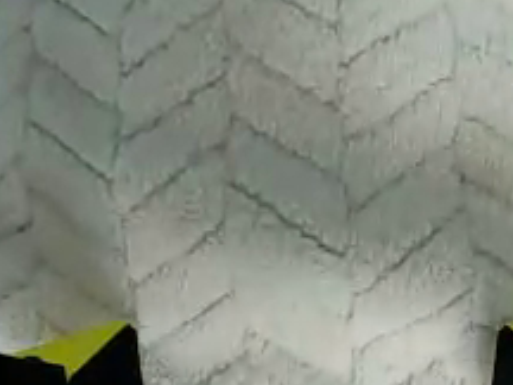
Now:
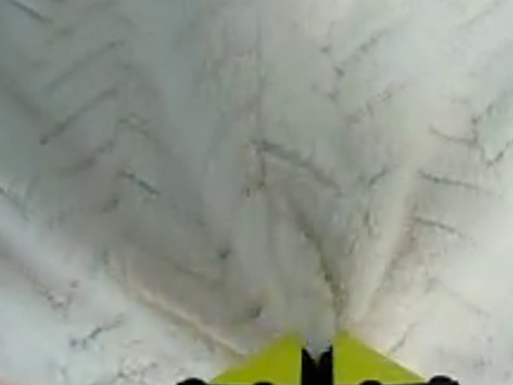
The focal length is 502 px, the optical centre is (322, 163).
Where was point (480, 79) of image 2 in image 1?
out of view
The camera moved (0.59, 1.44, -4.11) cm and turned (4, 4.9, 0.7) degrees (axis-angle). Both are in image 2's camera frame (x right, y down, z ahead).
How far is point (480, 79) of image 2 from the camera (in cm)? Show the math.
In image 1: out of view, so can't triangulate
Depth ~ 16.1 cm
